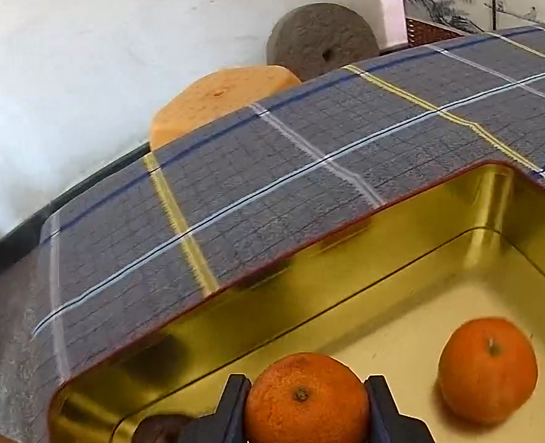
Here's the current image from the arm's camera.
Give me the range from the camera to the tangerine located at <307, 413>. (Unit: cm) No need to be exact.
9 cm.
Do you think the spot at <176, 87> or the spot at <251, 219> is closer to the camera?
The spot at <251, 219>.
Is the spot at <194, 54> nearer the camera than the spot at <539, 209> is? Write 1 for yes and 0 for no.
0
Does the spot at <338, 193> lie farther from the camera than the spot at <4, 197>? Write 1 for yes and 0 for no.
0
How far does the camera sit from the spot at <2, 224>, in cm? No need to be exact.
143 cm.
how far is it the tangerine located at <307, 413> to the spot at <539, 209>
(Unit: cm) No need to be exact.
14 cm.
